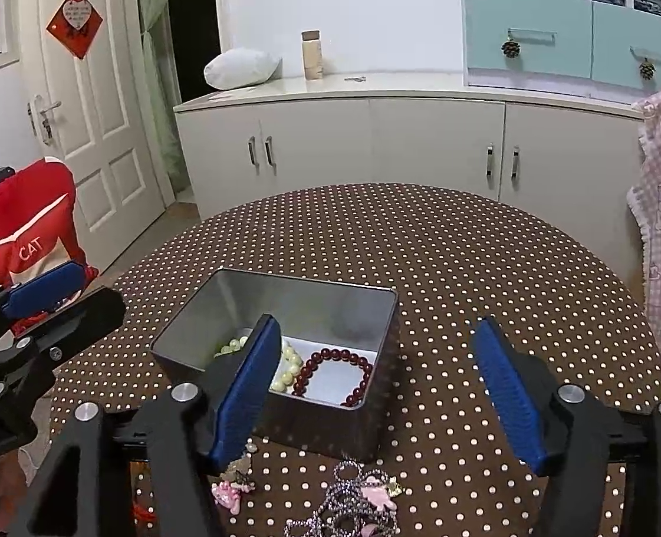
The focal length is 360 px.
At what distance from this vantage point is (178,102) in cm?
224.5

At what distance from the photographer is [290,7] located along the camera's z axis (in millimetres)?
1236

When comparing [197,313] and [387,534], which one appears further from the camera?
[197,313]

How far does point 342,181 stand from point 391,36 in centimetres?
63.8

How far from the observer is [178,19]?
187.9cm

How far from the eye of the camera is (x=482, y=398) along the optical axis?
0.726 ft

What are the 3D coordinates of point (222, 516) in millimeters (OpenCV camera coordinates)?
(-70, 151, 177)

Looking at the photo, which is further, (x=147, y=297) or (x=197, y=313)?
(x=147, y=297)

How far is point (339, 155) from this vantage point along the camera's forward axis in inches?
41.23

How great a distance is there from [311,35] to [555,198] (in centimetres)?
103.1

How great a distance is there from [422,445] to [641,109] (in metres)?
0.982

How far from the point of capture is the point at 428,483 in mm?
181

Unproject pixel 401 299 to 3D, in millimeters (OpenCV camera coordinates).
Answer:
(62, 28, 317)

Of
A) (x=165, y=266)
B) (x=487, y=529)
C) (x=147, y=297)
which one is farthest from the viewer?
(x=165, y=266)

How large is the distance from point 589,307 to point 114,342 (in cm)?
44.2

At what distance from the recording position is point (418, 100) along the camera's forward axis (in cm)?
86.0

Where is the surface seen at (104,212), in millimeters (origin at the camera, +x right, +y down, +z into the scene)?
(-1280, -271, 1740)

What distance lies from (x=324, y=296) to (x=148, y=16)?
2.372 metres

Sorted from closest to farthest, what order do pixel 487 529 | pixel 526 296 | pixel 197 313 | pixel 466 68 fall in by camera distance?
1. pixel 487 529
2. pixel 197 313
3. pixel 526 296
4. pixel 466 68

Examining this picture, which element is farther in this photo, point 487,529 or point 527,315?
point 527,315

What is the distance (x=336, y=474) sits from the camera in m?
0.194

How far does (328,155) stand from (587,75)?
2.636 feet

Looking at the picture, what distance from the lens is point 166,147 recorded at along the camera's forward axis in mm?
2210
